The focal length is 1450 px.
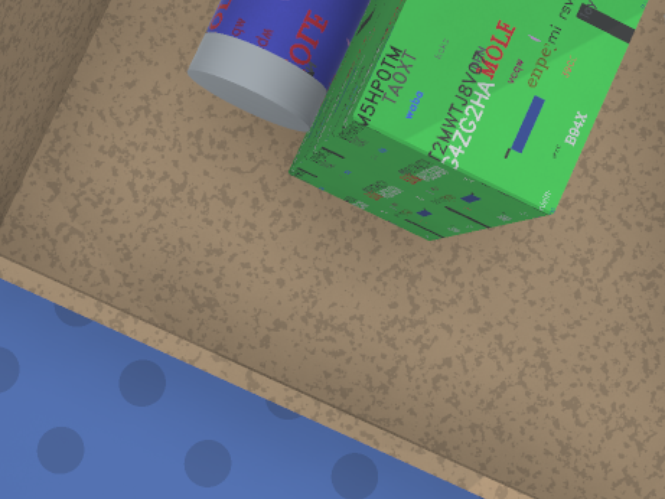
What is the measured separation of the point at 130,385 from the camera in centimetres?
54.8

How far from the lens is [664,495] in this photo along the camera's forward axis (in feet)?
1.752

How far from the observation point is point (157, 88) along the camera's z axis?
55.7cm

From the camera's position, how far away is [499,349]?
54.2 cm

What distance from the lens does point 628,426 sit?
1.762ft

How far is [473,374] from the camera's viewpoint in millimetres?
541

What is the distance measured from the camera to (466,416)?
0.539 m

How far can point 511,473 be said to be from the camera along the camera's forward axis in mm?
537
